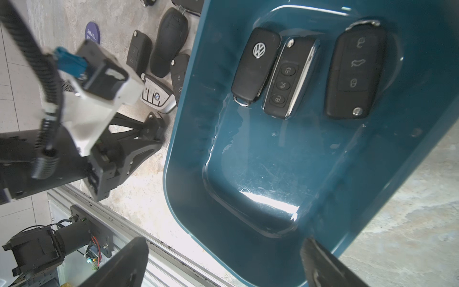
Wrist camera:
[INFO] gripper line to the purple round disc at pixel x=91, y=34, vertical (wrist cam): up 0.141 meters
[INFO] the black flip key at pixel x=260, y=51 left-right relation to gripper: right
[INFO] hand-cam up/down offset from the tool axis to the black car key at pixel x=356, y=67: up 0.087 meters
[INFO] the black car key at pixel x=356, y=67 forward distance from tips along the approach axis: 0.079 meters
